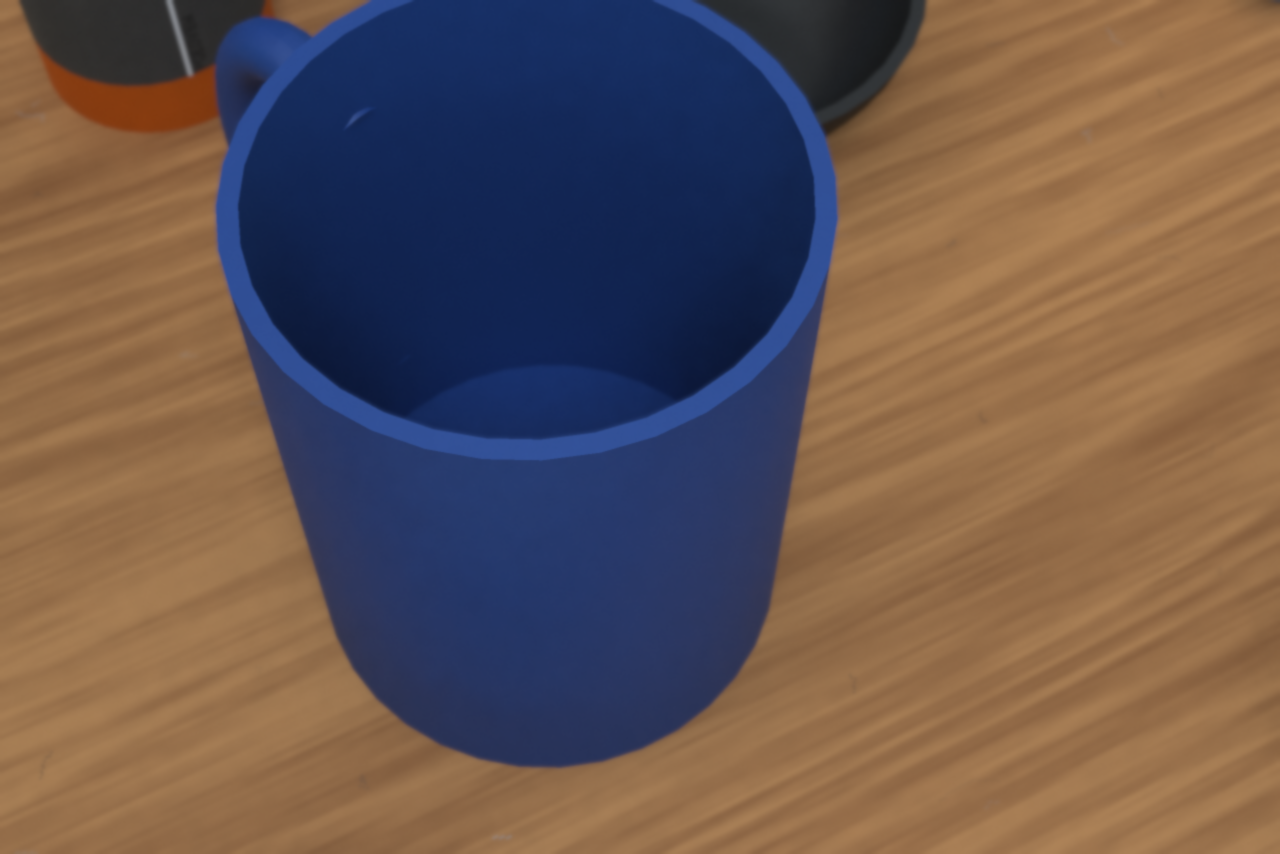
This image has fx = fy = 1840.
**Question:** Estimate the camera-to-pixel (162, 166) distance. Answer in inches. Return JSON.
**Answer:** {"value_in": 15.2}

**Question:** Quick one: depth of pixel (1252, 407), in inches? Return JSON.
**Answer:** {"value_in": 14.2}

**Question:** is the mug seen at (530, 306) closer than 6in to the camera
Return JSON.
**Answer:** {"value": false}

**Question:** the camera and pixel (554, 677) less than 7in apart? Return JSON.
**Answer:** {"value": false}

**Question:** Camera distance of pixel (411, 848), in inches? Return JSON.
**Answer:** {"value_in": 12.3}

